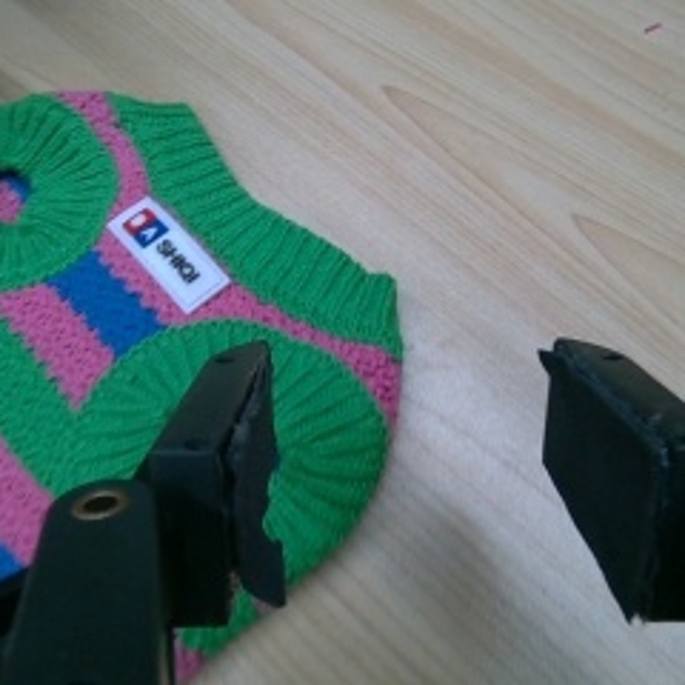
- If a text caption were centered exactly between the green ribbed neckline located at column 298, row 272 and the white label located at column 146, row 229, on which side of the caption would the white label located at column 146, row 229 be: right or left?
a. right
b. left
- b
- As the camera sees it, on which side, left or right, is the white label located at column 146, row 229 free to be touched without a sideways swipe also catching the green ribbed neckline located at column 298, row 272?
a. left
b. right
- a
